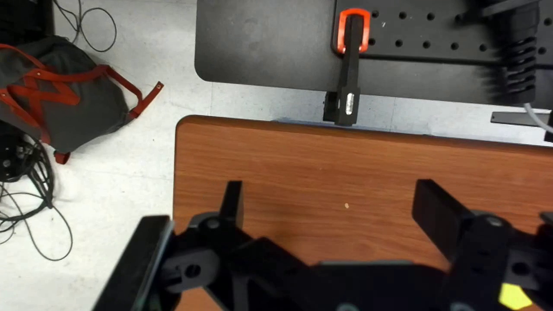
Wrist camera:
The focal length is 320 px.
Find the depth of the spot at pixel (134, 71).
I'd say 1141 millimeters.
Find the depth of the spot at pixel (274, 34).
I'd say 326 millimeters.
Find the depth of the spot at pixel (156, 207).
I'd say 1213 millimeters.
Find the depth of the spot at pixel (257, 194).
I'd say 347 millimeters.
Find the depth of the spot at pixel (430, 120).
I'd say 1054 millimeters.
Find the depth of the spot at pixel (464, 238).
I'd say 99 millimeters.
